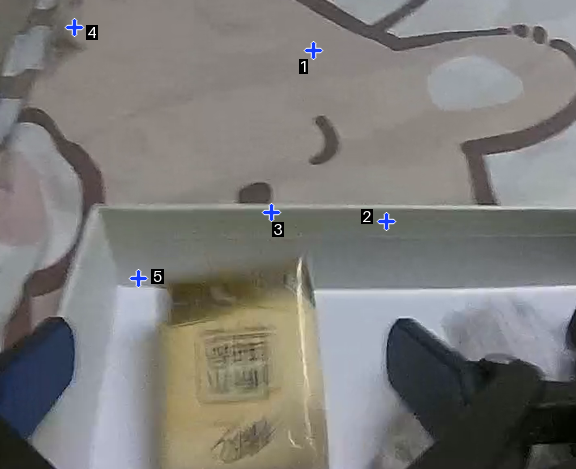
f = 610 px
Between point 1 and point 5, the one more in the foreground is point 5.
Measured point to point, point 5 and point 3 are 6.6 centimeters apart.
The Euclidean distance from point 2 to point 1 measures 16.5 centimeters.
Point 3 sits 23.1 centimeters from the camera.
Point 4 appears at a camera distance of 32.3 centimeters.
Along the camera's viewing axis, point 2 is 23.6 centimeters out.
